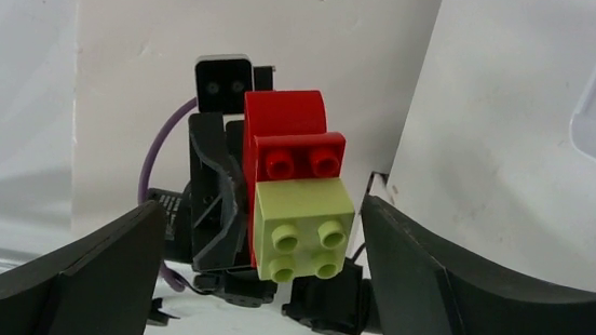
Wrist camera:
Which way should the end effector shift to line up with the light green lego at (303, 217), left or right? right
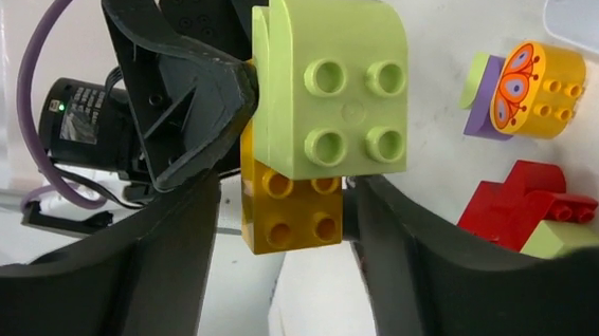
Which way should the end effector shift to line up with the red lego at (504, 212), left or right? right
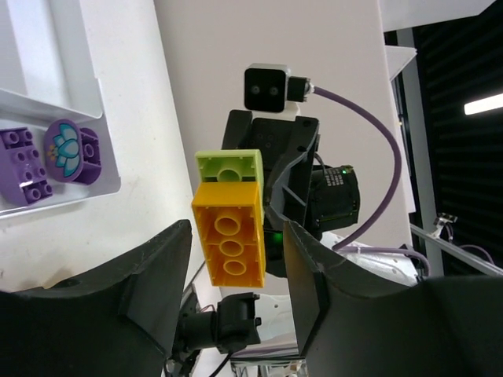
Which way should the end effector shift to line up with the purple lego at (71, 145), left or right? left
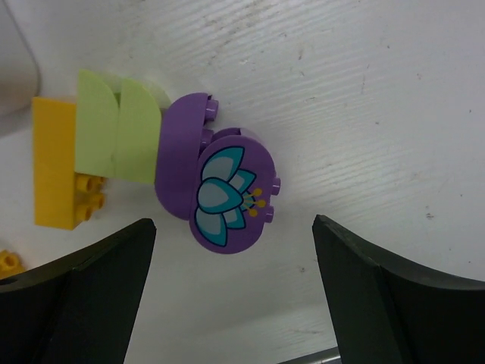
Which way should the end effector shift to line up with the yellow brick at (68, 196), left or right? left
